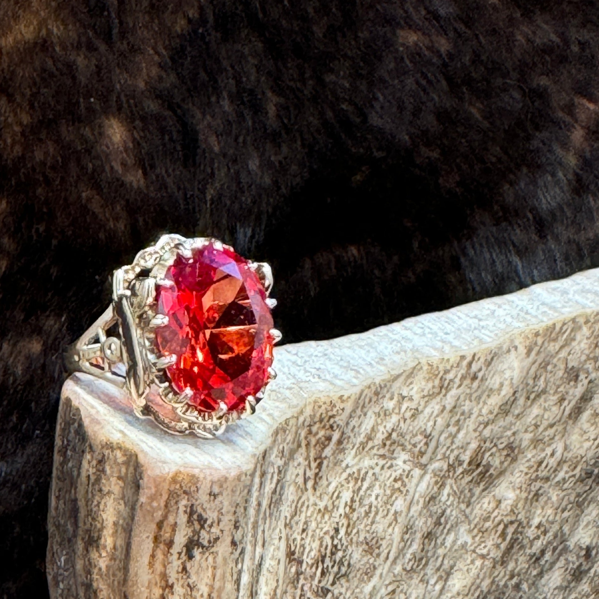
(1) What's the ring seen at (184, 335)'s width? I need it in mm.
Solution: Best guess: 19 millimetres.
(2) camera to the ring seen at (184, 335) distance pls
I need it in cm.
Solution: That's 18.9 centimetres.
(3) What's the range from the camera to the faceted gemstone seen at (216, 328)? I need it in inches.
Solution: The camera is 7.5 inches from the faceted gemstone seen at (216, 328).
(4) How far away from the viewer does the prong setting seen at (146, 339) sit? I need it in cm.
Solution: About 18.9 centimetres from the camera.
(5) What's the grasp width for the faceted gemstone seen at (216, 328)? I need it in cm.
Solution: 1.2 centimetres or so.
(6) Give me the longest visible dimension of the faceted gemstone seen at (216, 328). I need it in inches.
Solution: Roughly 0.7 inches.
